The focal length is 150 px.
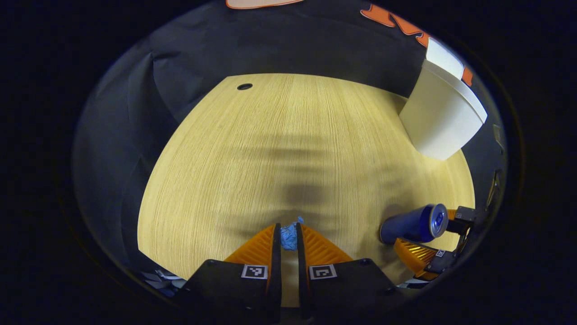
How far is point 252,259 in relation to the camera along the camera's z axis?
0.073 m

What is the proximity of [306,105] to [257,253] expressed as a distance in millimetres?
338

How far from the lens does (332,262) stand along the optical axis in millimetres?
70

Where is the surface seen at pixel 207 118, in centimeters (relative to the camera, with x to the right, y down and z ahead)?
(-20.2, -13.0, 30.2)

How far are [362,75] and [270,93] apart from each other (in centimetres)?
35.6

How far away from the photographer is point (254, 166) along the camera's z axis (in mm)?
238

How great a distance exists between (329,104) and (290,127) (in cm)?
13.8

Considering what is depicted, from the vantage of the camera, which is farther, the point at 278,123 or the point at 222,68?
the point at 222,68

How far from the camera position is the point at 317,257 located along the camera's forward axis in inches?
3.07

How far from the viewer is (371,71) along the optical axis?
0.351 metres

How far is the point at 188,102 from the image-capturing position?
458 mm

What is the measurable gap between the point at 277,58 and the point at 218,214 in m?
0.502

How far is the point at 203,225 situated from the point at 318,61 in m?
0.573

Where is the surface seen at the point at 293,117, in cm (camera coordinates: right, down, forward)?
(1.2, -11.6, 29.6)

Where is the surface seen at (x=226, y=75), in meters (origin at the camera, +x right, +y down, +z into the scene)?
(-0.220, -0.360, 0.385)

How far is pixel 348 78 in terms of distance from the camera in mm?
407

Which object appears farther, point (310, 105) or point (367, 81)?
point (367, 81)

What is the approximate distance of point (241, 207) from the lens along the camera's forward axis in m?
0.204

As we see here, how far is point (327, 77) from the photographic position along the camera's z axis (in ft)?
1.356
